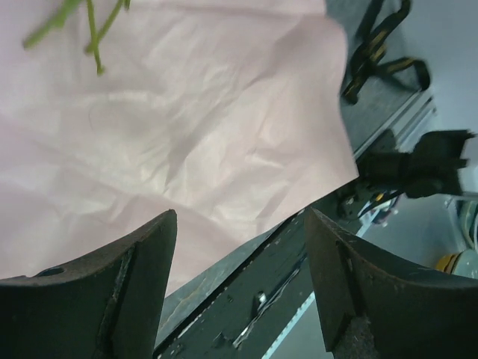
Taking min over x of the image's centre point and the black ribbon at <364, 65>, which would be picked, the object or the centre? the centre
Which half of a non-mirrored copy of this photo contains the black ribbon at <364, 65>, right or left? right
